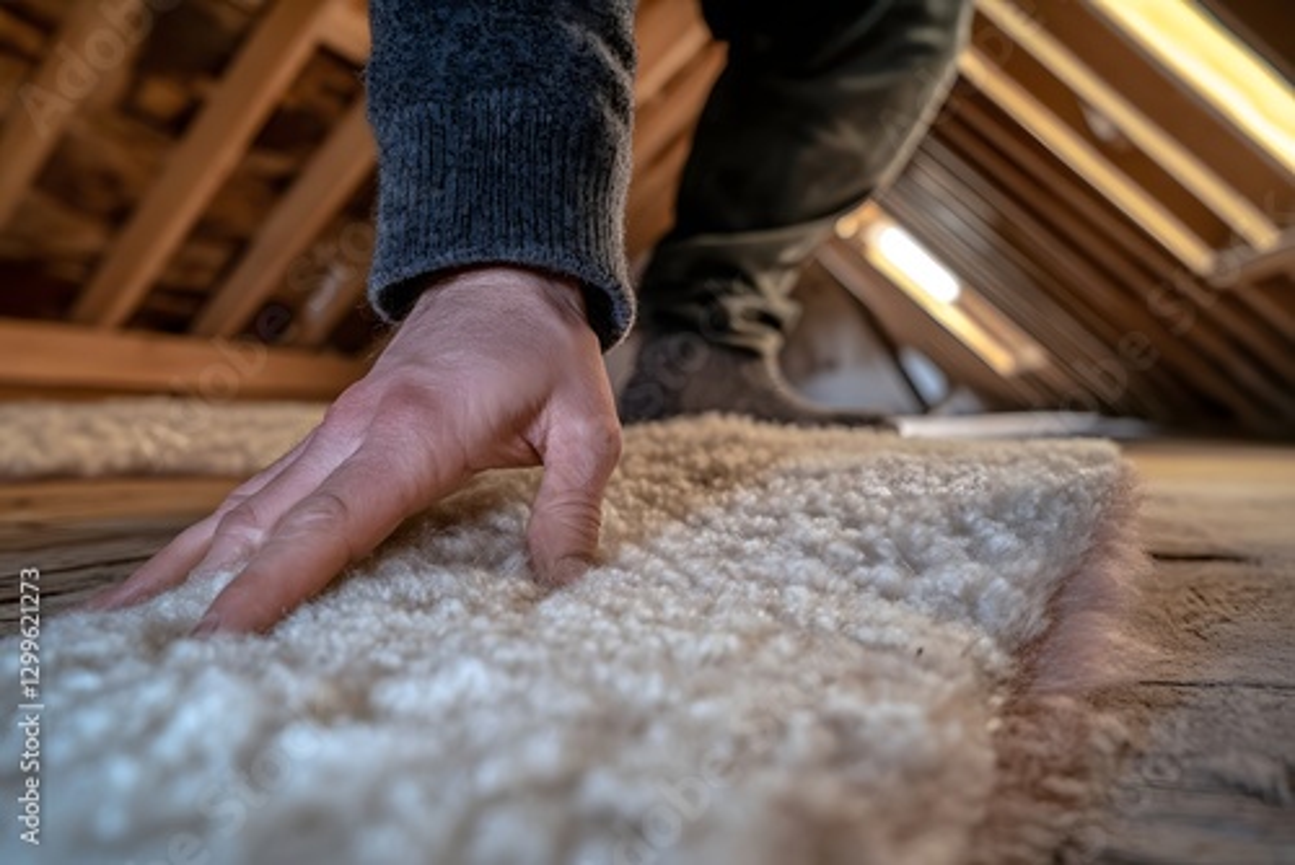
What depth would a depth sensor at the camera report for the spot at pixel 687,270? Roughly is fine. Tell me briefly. 1321 mm.
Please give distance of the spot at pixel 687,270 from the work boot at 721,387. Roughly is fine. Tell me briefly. The distance is about 97 mm.
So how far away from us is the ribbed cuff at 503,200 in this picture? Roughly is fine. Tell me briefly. It's 735 mm away.
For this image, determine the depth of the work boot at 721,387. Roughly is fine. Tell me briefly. 1329 mm, roughly.
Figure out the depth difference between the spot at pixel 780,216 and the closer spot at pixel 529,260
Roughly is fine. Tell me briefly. Approximately 600 mm.
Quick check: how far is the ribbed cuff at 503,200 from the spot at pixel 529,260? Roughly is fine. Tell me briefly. They're about 29 mm apart.
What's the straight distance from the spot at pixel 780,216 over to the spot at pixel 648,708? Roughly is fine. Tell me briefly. Around 873 mm, point to point.
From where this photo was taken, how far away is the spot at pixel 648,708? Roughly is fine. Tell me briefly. It's roughly 506 mm from the lens.
